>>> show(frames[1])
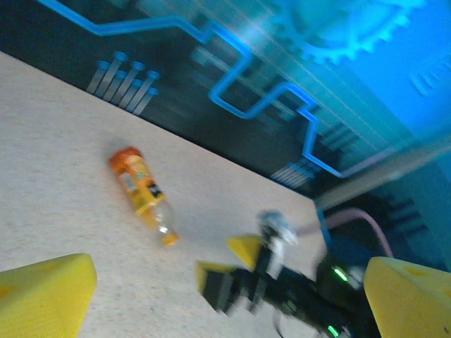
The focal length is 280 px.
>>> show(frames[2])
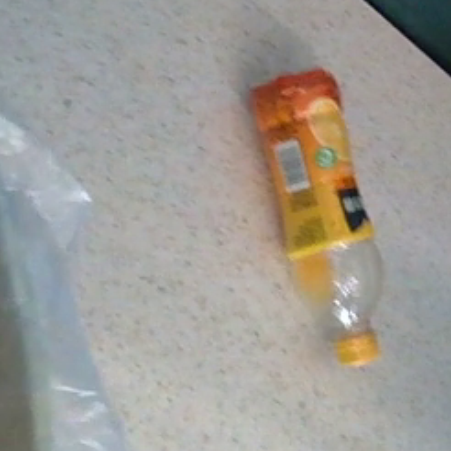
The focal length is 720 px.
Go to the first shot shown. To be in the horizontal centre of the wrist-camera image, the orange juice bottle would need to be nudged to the right.
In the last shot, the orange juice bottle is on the right.
